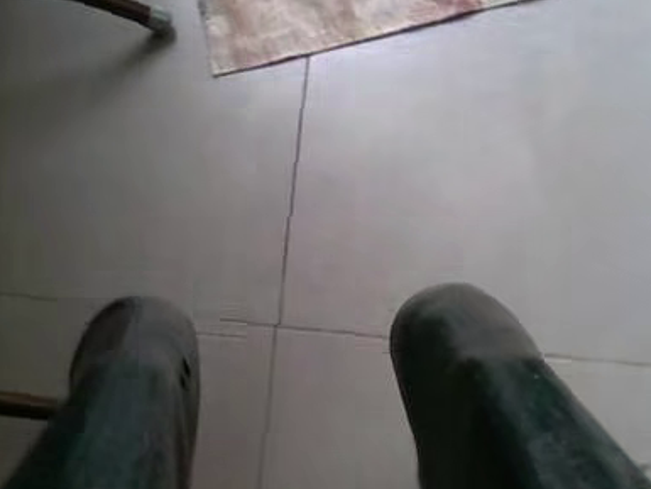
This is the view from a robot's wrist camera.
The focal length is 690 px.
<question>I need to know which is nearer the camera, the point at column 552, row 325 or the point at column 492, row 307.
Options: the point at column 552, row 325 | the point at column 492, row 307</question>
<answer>the point at column 492, row 307</answer>
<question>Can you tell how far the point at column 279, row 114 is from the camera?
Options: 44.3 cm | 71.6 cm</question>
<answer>71.6 cm</answer>
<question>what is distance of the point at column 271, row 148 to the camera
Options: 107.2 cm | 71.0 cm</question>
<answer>71.0 cm</answer>
